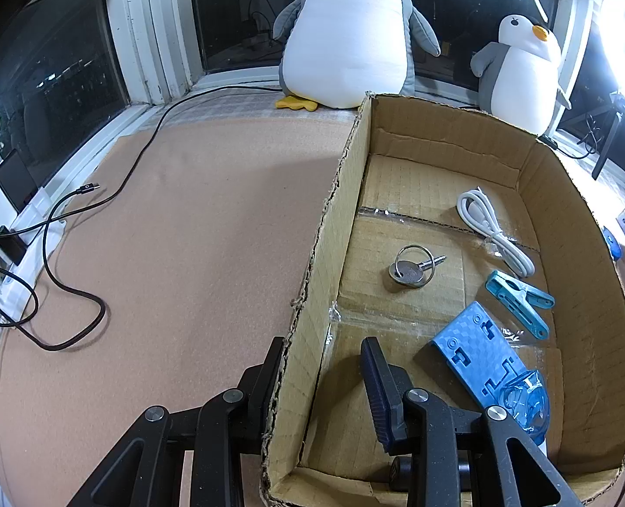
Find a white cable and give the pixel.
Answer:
[494, 234]

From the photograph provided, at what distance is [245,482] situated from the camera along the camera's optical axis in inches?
3.57

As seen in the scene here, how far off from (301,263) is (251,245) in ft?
0.12

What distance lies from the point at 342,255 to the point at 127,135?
41.1 cm

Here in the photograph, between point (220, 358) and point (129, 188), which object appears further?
point (129, 188)

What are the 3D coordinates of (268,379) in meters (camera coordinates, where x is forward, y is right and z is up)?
(0.083, -0.015, -0.042)

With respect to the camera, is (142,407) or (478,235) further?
(478,235)

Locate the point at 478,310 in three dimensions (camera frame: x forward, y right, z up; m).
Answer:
(0.122, 0.089, -0.029)

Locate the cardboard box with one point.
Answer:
[585,282]

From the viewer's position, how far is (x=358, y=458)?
9.4cm

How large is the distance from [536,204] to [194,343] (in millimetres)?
281

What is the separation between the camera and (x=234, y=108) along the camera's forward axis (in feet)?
1.11

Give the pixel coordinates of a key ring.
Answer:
[411, 273]

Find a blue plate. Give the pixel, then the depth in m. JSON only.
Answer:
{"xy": [476, 352], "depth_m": 0.110}

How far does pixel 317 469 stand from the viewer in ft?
0.31

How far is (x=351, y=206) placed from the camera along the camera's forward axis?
6.34 inches

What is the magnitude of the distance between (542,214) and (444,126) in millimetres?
113

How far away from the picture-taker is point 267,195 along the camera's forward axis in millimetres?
206

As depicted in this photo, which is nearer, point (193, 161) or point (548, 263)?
point (548, 263)

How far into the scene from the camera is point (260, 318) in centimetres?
14.5

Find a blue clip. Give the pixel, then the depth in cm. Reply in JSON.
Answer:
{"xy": [520, 299], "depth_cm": 12.5}

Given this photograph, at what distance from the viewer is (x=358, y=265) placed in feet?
0.53
